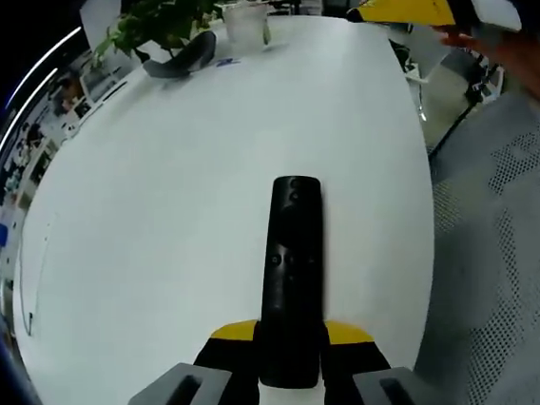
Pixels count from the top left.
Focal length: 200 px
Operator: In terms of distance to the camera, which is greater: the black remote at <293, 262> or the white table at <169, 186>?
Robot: The white table is more distant.
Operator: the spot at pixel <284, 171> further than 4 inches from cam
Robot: Yes
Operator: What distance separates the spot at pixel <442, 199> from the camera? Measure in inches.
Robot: About 5.6 inches from the camera.
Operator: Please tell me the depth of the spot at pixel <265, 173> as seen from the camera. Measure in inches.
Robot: That's 7.3 inches.
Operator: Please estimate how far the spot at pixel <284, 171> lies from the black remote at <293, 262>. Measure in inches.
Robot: I get 3.7 inches.
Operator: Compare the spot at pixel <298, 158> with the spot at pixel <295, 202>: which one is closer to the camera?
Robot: The spot at pixel <295, 202> is nearer the lens.
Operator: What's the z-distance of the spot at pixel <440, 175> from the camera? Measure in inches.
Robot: Maybe 6.0 inches.
